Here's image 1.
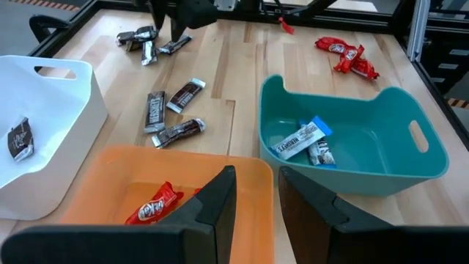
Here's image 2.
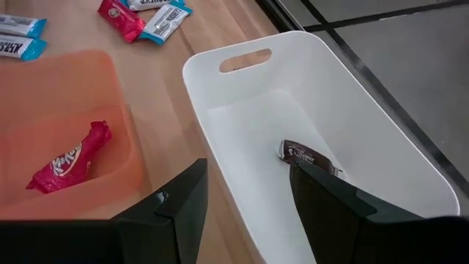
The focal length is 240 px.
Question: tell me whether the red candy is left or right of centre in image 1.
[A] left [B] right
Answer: A

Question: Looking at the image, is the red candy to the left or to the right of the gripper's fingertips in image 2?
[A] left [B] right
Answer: A

